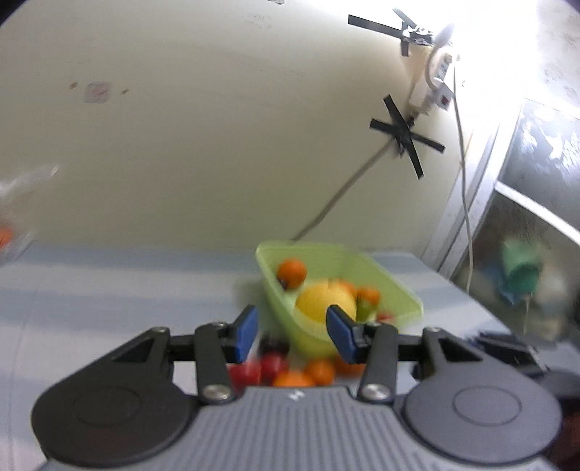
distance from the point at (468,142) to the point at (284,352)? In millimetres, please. It comes to 669 millimetres.
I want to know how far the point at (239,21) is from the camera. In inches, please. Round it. Depth: 10 inches.
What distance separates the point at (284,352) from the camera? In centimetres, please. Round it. 24 centimetres.
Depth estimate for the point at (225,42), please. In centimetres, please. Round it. About 27 centimetres.
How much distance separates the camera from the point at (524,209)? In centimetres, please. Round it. Depth: 48 centimetres.
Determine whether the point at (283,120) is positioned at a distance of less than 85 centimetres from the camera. Yes.
